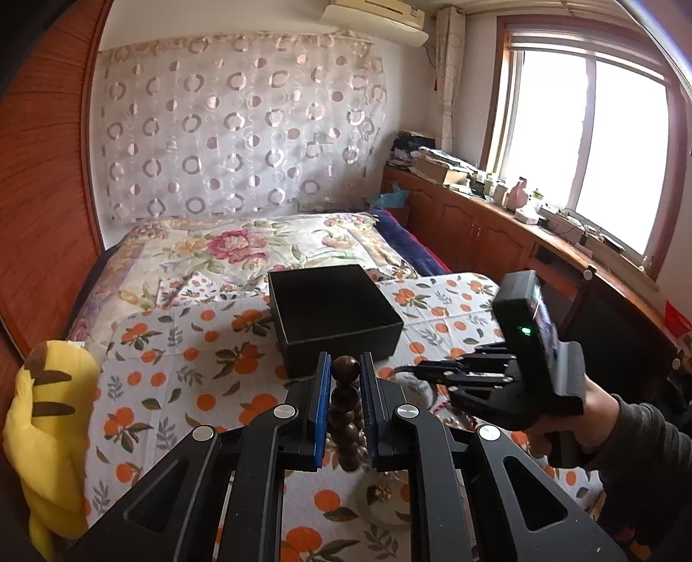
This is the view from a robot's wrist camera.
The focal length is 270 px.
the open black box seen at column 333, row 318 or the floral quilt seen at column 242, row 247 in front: The open black box
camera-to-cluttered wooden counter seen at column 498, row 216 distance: 1283 mm
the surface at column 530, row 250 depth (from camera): 1127 mm
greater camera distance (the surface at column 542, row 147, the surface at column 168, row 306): The surface at column 542, row 147
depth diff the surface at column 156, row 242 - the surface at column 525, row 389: 802 mm
